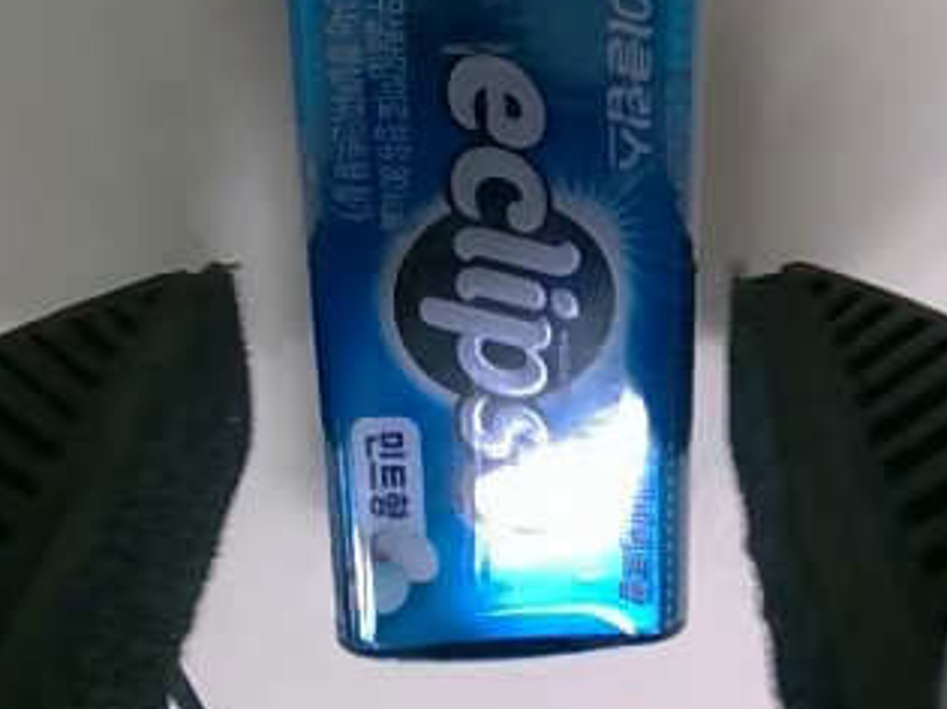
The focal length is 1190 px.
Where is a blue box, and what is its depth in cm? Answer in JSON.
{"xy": [494, 67], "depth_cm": 10.8}
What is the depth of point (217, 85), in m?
0.129
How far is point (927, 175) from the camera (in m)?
0.139
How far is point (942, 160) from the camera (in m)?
0.138
